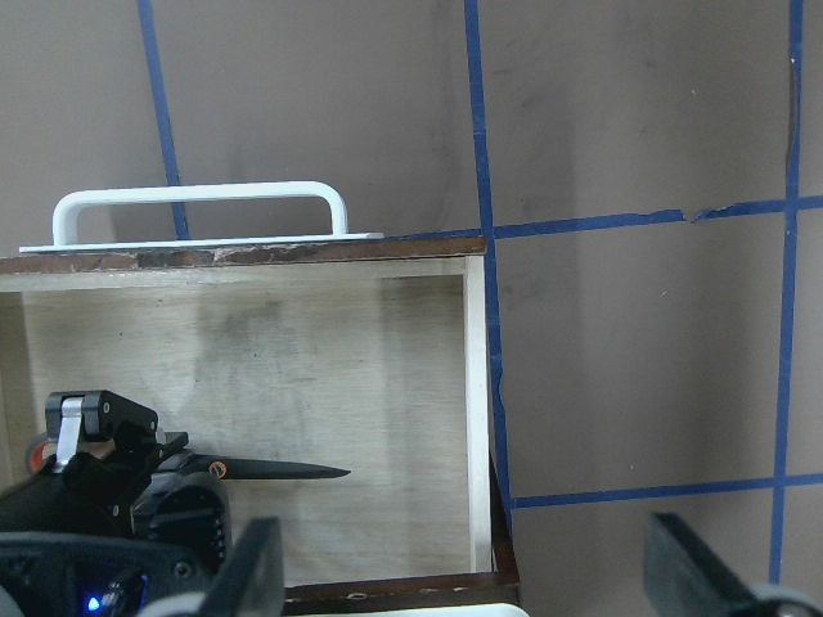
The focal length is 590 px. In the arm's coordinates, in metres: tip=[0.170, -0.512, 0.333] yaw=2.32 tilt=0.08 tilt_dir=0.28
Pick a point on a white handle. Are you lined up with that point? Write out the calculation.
White handle: at (72, 205)
Where the gripper would land: (446, 345)
Error right in the picture ≈ -0.212 m
Error up in the picture ≈ 0.091 m
Picture right, in the arm's axes = (cos(yaw), sin(yaw)) = (cos(2.32), sin(2.32)) = (-0.681, 0.732)
Picture up, in the arm's axes = (-sin(yaw), cos(yaw)) = (-0.732, -0.681)
Move = error right × picture right + error up × picture up = -0.212 × (-0.681, 0.732) + 0.091 × (-0.732, -0.681) = (0.078, -0.217) m
Target = tip + move = (0.170, -0.512) + (0.078, -0.217) = (0.248, -0.729) m
Distance to move = √(0.078² + (-0.217)²) = 0.231 m
Lined up (within 0.02 m)? 0.231 ≥ 0.02, so no
